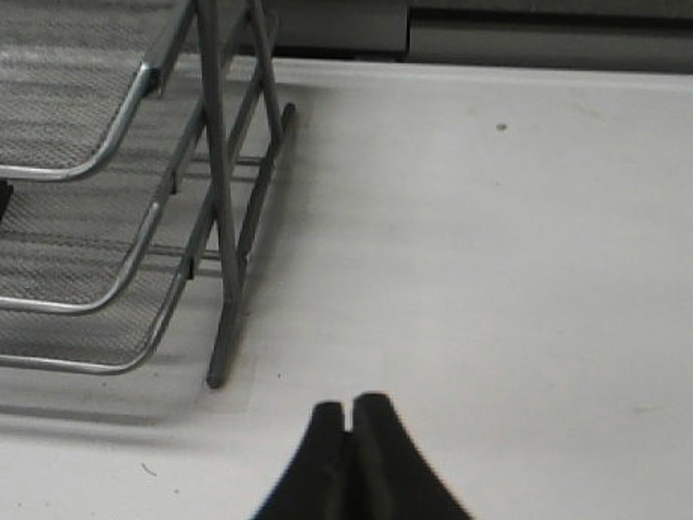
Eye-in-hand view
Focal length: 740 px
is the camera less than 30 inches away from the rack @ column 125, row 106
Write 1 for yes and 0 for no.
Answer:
1
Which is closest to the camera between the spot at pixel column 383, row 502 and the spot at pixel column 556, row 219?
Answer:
The spot at pixel column 383, row 502, by the look of it.
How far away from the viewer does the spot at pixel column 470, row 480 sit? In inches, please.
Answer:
It's roughly 15.4 inches from the lens.
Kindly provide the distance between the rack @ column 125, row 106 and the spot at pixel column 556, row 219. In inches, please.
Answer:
I get 12.9 inches.
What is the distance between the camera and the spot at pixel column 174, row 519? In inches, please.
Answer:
The depth is 14.9 inches.
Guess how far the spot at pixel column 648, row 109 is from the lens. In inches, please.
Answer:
Approximately 24.5 inches.
